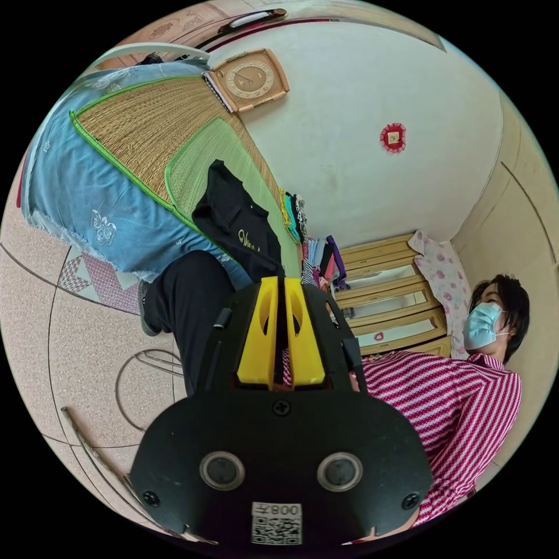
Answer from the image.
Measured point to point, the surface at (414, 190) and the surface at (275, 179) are 172 centimetres apart.
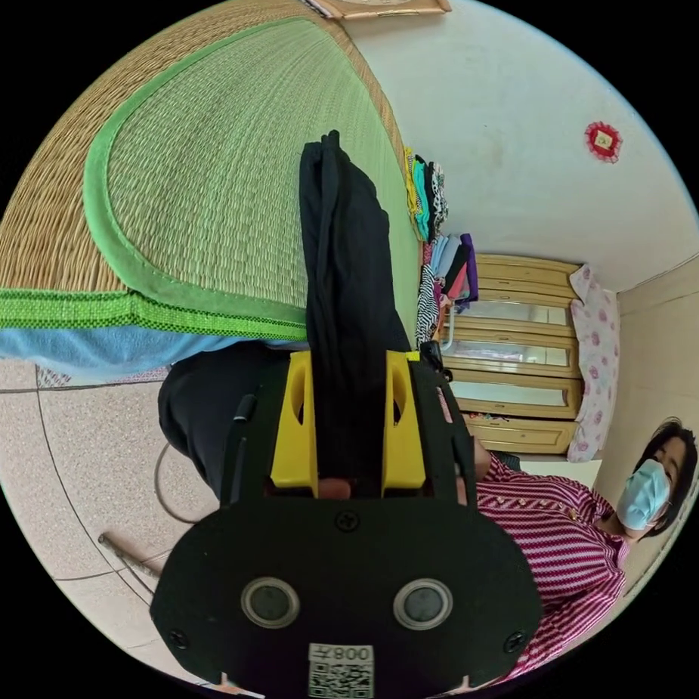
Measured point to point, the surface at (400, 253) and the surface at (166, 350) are 87 centimetres apart.
